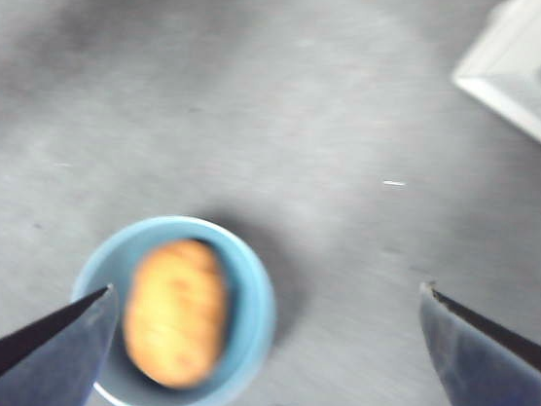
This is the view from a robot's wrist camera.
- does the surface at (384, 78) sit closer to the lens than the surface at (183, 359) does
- No
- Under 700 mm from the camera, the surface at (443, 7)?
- Yes
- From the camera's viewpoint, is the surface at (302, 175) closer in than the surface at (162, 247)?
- No
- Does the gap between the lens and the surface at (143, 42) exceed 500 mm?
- No
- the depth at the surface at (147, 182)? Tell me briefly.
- 333 mm.
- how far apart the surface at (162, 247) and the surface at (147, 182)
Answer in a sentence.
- My estimate is 75 mm.
